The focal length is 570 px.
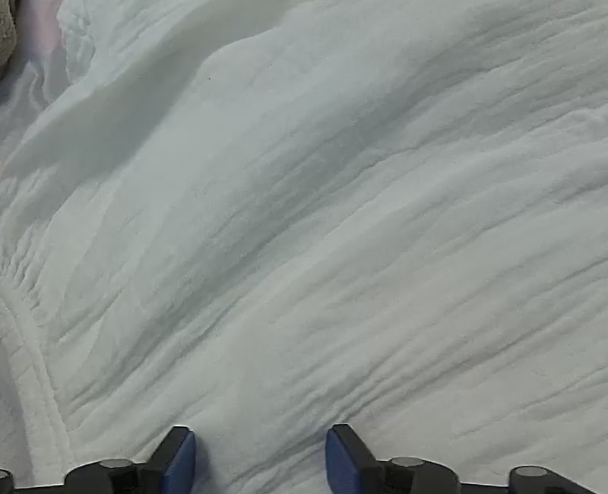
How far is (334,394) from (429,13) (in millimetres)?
136

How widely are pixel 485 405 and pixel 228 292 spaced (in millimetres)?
85

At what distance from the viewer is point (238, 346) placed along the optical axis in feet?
0.55

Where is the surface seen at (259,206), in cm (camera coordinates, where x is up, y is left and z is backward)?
(1.3, 1.4, -17.9)

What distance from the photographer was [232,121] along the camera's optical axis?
194 millimetres

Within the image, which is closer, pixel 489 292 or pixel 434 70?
pixel 489 292

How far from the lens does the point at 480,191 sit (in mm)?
176

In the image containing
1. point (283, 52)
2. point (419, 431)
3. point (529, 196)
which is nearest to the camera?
point (419, 431)

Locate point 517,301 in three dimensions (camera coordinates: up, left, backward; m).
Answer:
(-0.015, -0.064, -0.164)

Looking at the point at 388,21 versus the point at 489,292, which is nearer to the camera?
the point at 489,292

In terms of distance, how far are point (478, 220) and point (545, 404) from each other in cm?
6.0

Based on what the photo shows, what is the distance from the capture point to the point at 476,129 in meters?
0.18

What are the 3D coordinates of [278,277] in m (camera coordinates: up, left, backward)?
(-0.009, 0.008, -0.175)

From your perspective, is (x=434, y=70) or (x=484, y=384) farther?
(x=434, y=70)

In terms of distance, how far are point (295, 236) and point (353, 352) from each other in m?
0.04

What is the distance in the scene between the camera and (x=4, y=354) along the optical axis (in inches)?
7.95

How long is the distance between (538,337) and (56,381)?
0.15 m

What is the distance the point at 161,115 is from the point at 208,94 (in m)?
0.02

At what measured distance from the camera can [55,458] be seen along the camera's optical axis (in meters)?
0.16

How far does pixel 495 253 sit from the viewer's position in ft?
0.55

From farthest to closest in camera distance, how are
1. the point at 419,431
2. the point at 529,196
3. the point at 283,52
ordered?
the point at 283,52
the point at 529,196
the point at 419,431

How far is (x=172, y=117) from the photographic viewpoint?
0.674 feet

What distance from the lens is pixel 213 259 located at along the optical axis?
17.6cm
